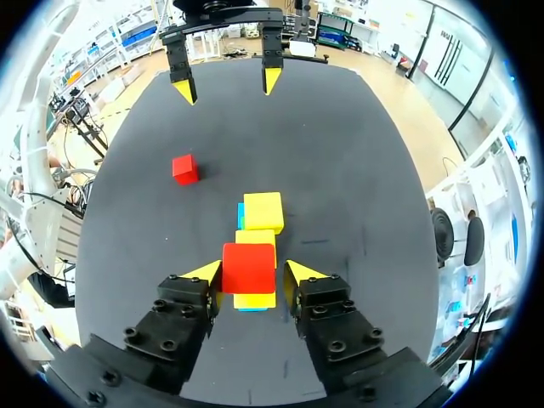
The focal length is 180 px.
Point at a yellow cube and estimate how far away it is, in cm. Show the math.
Pixel: (263, 212)
Opposite edges: (245, 213), (282, 213)
Size in pixels = 282 − 245 = 37 px
True size ≈ 2.9 cm
Depth = focal length × true size / size in pixels = 180 × 2.9 / 37 = 14.1 cm
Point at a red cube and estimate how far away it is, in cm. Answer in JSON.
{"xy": [184, 166], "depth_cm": 23.0}
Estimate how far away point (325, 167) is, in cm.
26.2
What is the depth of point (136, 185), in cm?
25.1
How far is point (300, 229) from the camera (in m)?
0.223
